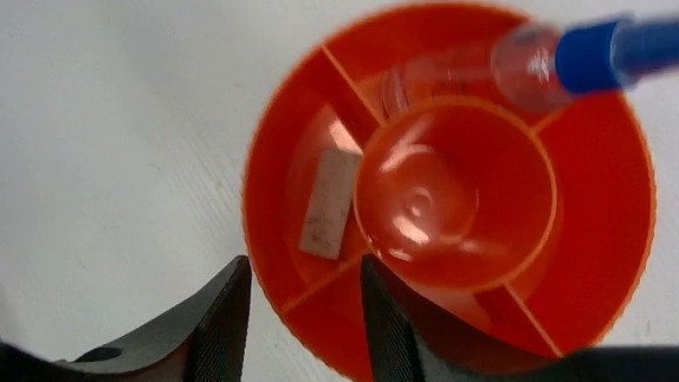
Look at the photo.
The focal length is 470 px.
Prompt: how much do we shift the wrist sideways to center the fingers on the orange tub at pixel [614, 215]
A: left 0.11 metres
B: right 0.11 metres
Response: B: right 0.11 metres

Prompt: In gripper-forward terms, how far away is the orange tub at pixel [614, 215] from the tips in meters? Roughly is fine.
Response: 0.02 metres

